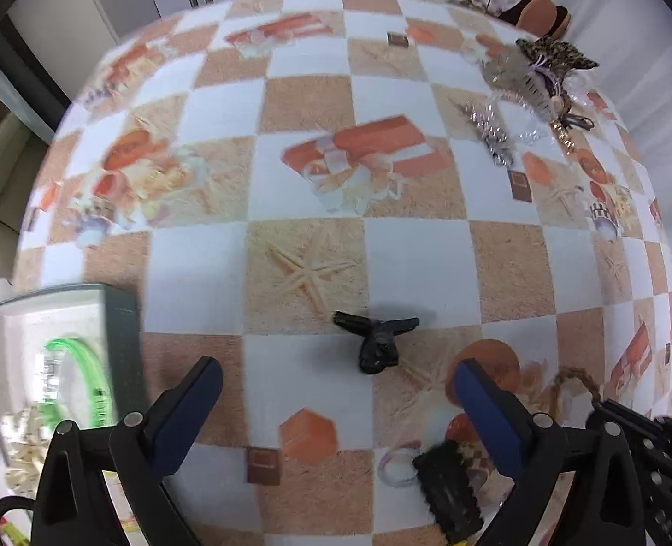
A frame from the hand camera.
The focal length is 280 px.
The open grey box at (122, 332) — depth in inches? Answer: 4.8
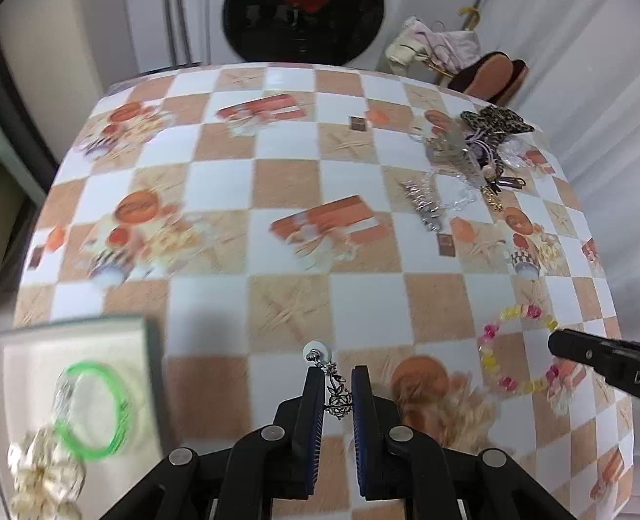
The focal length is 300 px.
The silver filigree earring at (335, 394) — depth in inches? Answer: 5.0
